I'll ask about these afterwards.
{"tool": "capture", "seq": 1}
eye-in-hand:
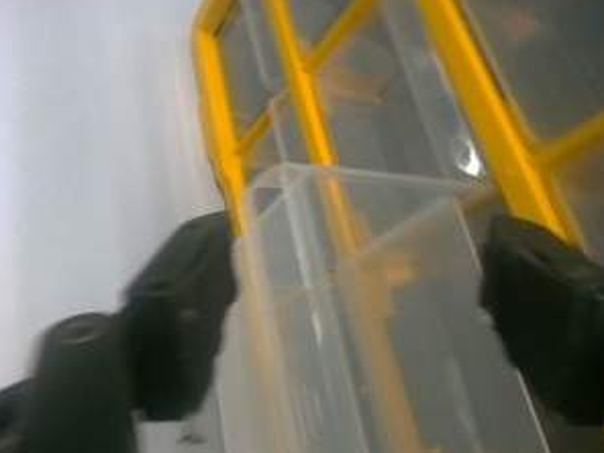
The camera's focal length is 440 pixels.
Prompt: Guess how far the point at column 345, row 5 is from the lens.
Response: 23.3 centimeters

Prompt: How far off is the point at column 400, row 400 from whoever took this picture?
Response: 19.5 centimeters

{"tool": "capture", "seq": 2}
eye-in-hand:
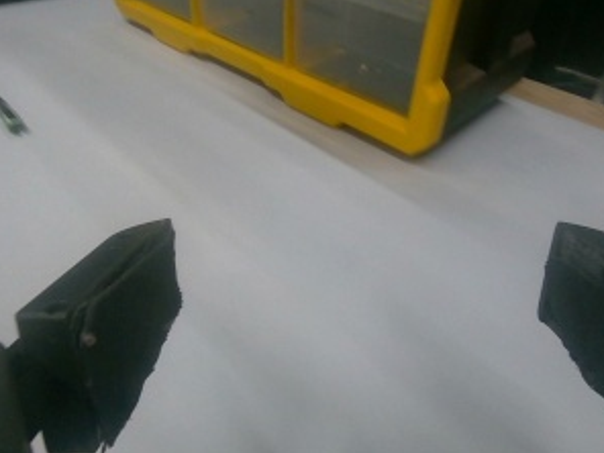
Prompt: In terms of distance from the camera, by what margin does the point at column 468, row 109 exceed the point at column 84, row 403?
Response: 23.5 centimeters

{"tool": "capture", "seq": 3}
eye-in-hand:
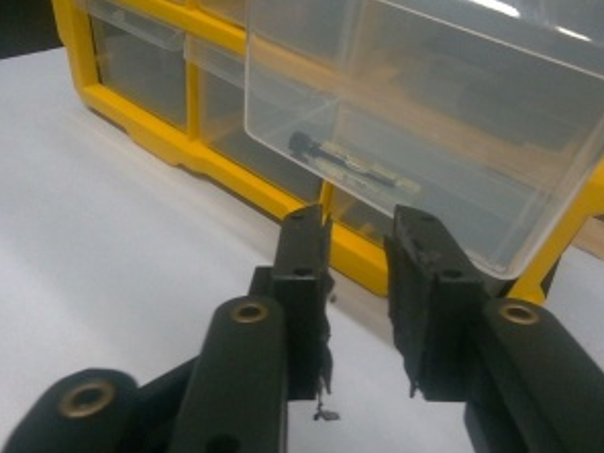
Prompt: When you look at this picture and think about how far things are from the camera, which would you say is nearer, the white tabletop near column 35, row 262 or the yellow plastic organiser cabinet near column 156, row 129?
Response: the white tabletop

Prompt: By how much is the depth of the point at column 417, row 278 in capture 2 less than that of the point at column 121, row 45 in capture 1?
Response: 12.3 centimeters

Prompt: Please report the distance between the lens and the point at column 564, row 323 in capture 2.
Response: 8.3 centimeters

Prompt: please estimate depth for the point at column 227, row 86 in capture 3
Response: 28.8 centimeters

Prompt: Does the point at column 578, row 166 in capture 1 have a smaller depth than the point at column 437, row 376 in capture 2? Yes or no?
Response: yes

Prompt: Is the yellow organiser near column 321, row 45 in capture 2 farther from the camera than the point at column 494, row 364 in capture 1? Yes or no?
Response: yes

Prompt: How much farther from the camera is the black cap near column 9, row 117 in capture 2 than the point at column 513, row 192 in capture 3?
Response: 20.1 centimeters

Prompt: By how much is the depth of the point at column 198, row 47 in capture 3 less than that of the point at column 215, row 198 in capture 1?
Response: 5.8 centimeters

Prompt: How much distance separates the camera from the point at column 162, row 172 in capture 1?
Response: 32.1 centimeters

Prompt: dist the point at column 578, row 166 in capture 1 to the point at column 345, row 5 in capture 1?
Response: 14.9 centimeters

